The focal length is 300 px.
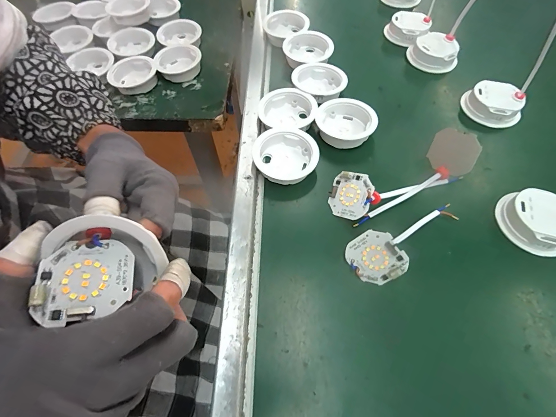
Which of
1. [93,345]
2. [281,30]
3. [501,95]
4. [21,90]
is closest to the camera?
[93,345]

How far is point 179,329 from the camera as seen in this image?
0.544ft

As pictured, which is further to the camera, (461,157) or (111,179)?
(461,157)

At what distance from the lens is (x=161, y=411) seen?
343 millimetres

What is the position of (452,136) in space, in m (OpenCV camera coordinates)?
(0.193, -0.079, 0.332)

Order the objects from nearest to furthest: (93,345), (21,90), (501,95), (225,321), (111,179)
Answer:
1. (93,345)
2. (111,179)
3. (225,321)
4. (21,90)
5. (501,95)

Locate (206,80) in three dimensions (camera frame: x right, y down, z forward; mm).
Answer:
(-113, -201, 475)

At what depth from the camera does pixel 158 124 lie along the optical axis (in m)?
0.44

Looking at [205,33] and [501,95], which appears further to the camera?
[205,33]

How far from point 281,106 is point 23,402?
1.197 feet

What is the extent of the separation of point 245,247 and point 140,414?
22.7 centimetres

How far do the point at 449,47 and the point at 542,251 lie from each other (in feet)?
1.02

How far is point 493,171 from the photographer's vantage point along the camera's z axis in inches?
63.81

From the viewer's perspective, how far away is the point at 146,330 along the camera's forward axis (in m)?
0.15

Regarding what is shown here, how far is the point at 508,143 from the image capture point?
153.2cm

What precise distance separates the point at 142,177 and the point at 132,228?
0.250 ft

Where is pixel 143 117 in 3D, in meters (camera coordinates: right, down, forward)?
(-0.196, -0.132, 0.437)

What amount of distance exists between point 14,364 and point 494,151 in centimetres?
189.8

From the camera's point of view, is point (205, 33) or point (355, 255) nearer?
point (355, 255)

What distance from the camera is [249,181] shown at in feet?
1.09

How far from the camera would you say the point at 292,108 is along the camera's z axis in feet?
1.32

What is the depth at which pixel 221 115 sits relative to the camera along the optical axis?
43.7cm

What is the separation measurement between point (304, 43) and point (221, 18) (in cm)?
20.1
